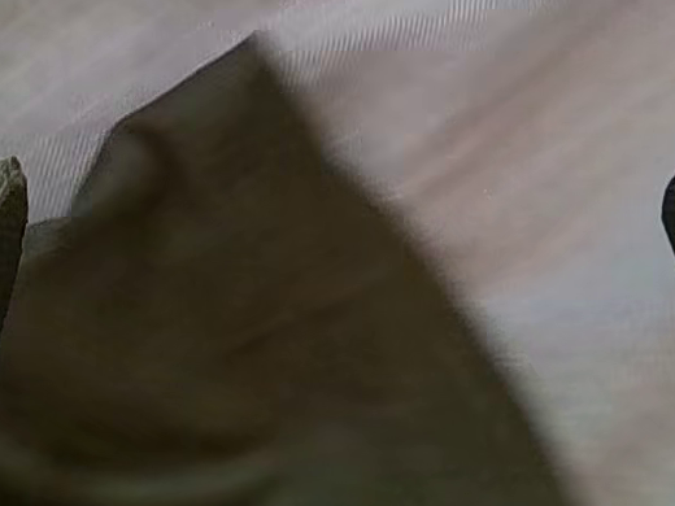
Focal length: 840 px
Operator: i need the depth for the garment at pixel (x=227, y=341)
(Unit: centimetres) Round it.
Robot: In camera coordinates, the garment at pixel (x=227, y=341) has a depth of 17 cm.
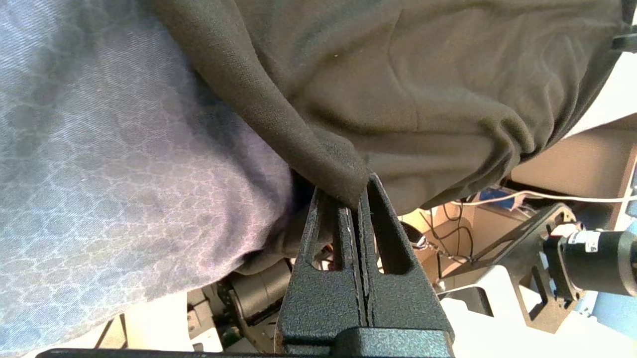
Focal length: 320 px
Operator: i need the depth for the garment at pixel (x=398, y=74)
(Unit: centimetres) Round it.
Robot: In camera coordinates, the garment at pixel (x=398, y=74) has a depth of 15 cm.
